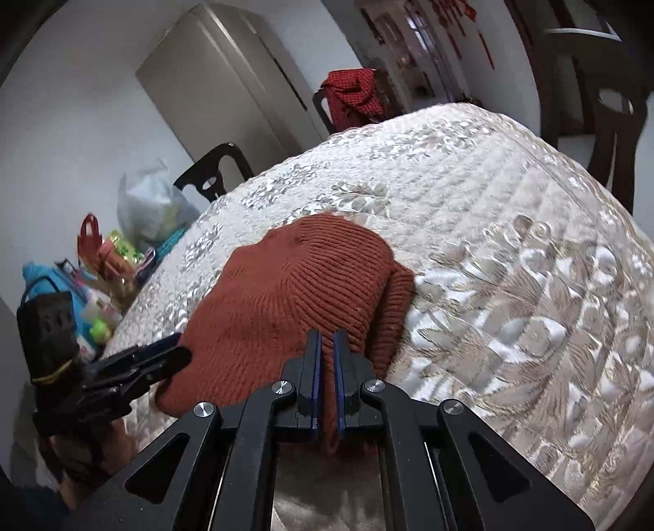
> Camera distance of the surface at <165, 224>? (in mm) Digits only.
841
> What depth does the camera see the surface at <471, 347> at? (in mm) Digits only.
115
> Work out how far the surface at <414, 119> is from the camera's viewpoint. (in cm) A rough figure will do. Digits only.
47
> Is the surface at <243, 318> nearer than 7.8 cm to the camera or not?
No.
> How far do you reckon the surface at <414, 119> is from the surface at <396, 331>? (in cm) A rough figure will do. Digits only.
53
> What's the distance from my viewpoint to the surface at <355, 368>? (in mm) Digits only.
90
